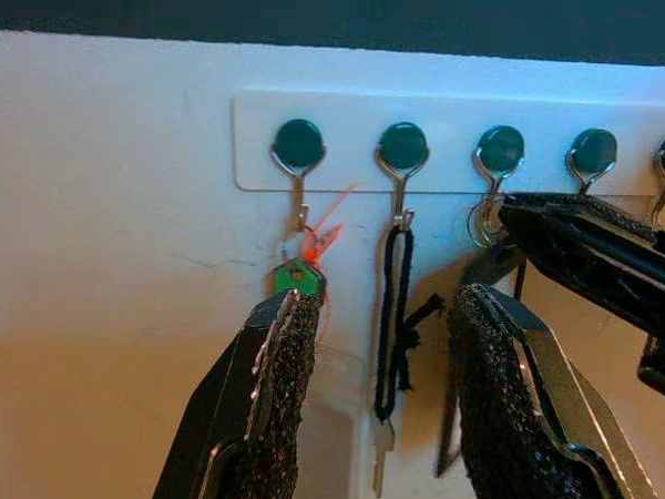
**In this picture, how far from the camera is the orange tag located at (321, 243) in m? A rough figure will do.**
About 0.15 m

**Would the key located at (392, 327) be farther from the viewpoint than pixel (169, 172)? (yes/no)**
Yes

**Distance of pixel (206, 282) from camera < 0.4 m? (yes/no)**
Yes

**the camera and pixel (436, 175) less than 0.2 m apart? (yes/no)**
Yes

